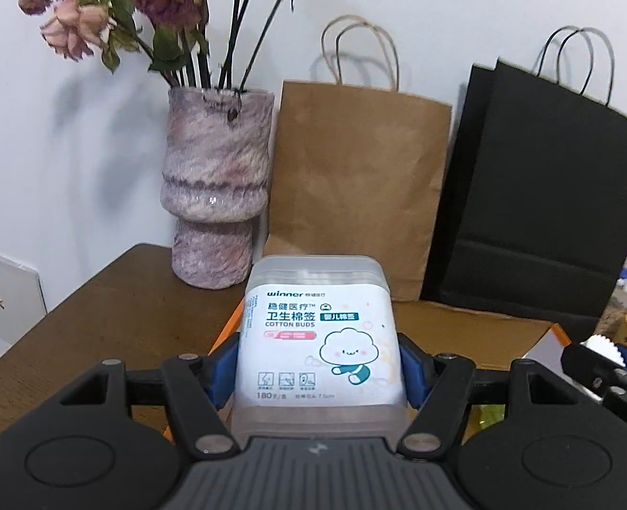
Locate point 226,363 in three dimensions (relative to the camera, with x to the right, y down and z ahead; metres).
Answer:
(-0.030, 0.037, 0.116)

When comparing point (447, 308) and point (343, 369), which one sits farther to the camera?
point (447, 308)

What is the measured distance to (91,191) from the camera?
535 millimetres

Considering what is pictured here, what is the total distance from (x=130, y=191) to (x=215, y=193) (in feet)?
0.822

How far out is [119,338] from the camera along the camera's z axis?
321 mm

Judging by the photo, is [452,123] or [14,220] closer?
[452,123]

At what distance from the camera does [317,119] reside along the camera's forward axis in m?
0.396

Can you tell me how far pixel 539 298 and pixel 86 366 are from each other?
504 millimetres

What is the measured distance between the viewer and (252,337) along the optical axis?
4.87 inches

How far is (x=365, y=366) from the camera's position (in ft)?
0.381

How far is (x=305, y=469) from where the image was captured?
53 millimetres

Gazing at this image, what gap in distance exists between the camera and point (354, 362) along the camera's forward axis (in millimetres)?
117

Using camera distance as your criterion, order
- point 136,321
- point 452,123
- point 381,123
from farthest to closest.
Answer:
1. point 452,123
2. point 381,123
3. point 136,321

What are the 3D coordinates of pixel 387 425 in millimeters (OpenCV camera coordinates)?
(23, 54, 102)

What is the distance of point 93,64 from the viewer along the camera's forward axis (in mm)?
441

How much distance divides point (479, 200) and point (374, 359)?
0.287m

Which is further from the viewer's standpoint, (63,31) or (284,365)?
(63,31)

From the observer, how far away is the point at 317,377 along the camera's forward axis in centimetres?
11.3

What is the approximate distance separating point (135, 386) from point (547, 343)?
392mm

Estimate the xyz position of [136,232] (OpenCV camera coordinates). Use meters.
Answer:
(-0.301, -0.038, 0.550)

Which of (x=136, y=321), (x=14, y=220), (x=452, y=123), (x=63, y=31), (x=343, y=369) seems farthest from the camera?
(x=14, y=220)

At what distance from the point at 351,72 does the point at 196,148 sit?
21.9 centimetres

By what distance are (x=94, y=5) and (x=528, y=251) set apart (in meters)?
0.534
